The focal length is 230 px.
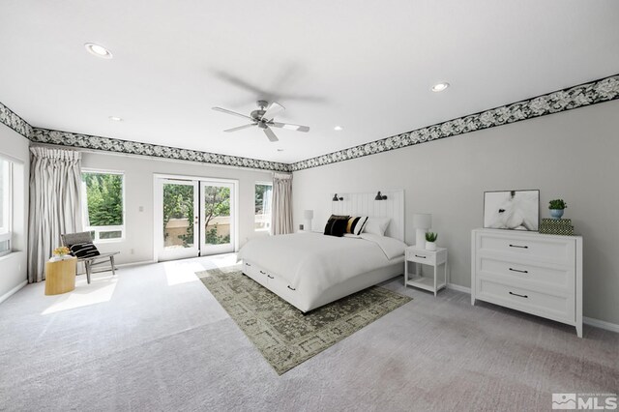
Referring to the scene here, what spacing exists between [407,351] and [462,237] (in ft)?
6.94

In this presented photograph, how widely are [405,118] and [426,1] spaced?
2.04 m

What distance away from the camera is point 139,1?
4.66 feet

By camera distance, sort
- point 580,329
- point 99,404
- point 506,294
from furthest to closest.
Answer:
point 506,294, point 580,329, point 99,404

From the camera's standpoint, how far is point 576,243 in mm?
2197

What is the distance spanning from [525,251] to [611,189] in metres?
1.00

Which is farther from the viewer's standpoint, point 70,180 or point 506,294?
point 70,180

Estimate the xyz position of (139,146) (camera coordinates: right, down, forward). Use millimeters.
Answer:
(-3469, -1216, 4676)

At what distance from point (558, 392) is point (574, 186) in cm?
216

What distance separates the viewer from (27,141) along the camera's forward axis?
3.62 meters

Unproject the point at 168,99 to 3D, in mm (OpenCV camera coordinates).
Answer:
(-1670, -1268, 2715)

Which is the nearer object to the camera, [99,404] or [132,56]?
[99,404]

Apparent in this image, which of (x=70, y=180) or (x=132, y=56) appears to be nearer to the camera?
(x=132, y=56)

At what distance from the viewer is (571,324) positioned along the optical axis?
2229 mm

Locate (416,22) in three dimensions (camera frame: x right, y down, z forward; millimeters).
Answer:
(746, -1279, 1597)

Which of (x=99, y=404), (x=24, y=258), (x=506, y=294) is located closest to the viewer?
(x=99, y=404)

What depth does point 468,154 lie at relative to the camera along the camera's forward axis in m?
3.31

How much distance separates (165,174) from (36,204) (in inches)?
76.2

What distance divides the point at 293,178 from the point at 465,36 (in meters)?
5.37

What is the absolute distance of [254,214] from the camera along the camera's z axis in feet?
20.8

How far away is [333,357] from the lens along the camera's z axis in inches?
76.4

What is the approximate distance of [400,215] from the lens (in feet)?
13.5

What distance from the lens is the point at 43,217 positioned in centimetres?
376
